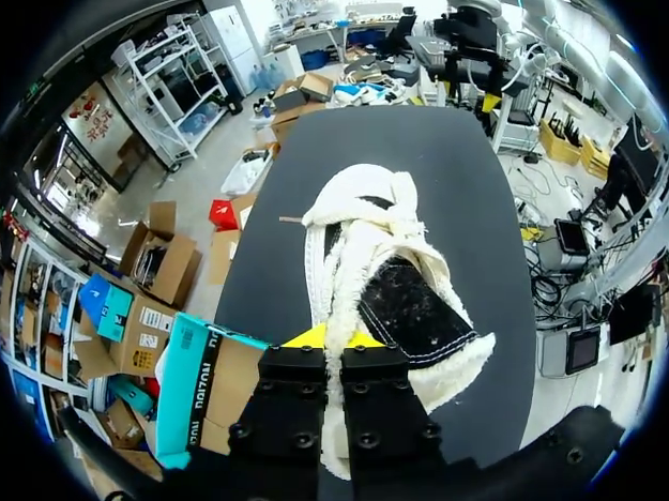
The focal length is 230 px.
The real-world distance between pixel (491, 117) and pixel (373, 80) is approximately 108.9cm.
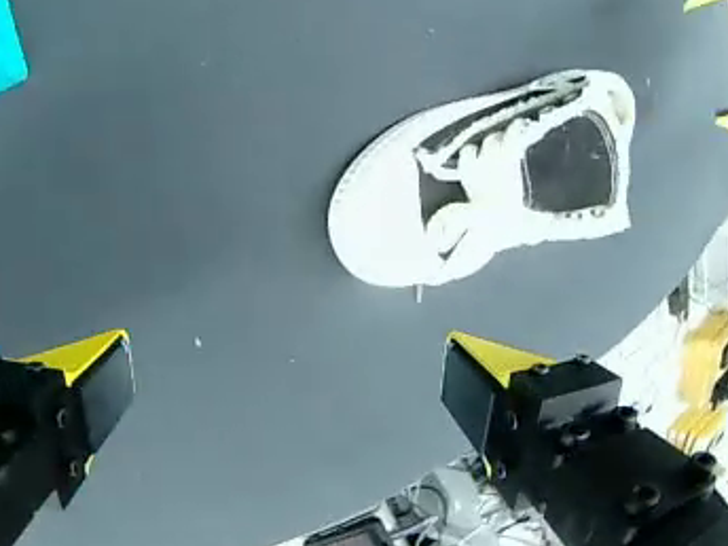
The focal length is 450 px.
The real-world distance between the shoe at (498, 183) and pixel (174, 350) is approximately 23.5cm.
